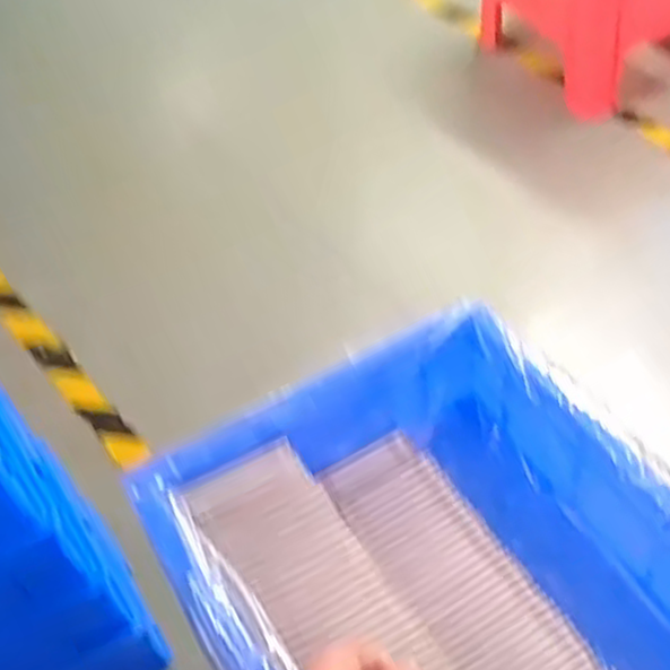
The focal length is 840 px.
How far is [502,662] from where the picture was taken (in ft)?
1.872

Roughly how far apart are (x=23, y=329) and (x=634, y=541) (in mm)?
999

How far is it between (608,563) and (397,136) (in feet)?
3.763

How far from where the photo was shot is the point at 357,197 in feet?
5.268

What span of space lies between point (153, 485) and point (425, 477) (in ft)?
0.675

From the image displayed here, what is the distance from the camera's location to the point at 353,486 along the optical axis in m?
0.693

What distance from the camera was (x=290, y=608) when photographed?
599mm

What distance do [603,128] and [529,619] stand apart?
115.1 centimetres

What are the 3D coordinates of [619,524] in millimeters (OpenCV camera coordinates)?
(217, 145, 609)

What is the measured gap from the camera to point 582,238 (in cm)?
141.5

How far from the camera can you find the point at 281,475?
636 mm

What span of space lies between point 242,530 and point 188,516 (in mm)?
52

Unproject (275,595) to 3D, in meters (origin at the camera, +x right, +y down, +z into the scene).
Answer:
(-0.042, 0.187, 0.604)

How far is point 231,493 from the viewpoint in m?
0.628

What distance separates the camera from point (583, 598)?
0.631 metres

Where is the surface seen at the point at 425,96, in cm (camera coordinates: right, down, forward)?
(18.2, -44.5, 168.2)

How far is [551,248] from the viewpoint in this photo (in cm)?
143.5

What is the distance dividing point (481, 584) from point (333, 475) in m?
0.161
